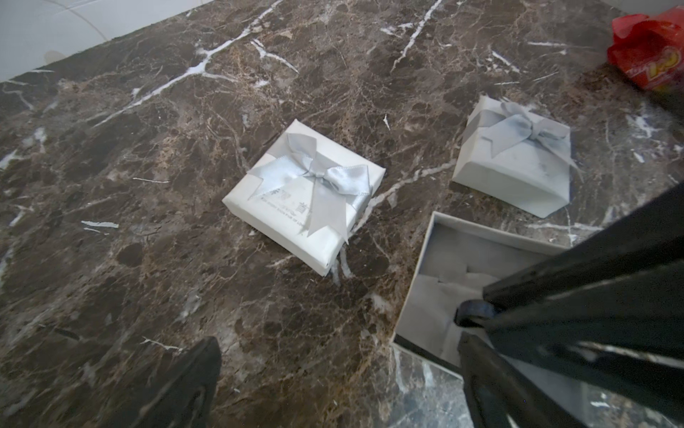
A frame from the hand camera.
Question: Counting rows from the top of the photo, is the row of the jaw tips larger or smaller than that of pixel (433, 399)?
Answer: smaller

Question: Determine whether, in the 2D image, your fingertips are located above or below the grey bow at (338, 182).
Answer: below

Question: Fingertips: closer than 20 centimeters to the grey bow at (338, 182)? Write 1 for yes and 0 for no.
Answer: 1

